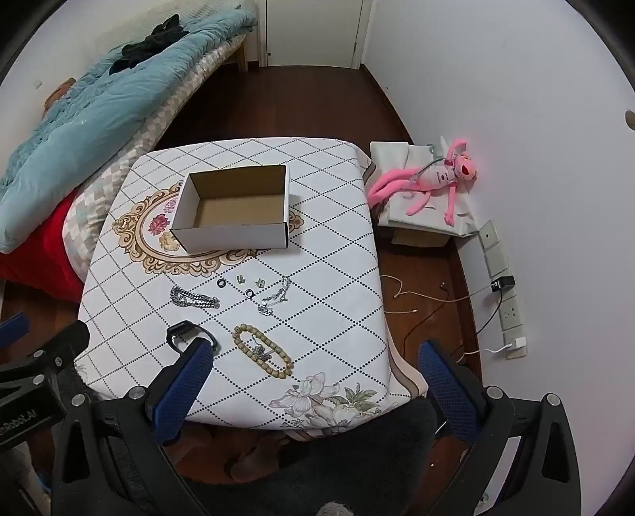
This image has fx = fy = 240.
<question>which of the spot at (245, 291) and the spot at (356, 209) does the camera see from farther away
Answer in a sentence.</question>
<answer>For the spot at (245, 291) versus the spot at (356, 209), the deeper object is the spot at (356, 209).</answer>
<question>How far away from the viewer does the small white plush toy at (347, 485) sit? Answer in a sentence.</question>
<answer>No small white plush toy in view, so I can't say.</answer>
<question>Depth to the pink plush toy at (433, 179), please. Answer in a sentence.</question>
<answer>Relative to the camera, the pink plush toy at (433, 179) sits at a depth of 74.8 cm.</answer>
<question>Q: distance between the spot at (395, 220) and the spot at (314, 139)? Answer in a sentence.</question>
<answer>The vector from the spot at (395, 220) to the spot at (314, 139) has a length of 36.3 cm.</answer>
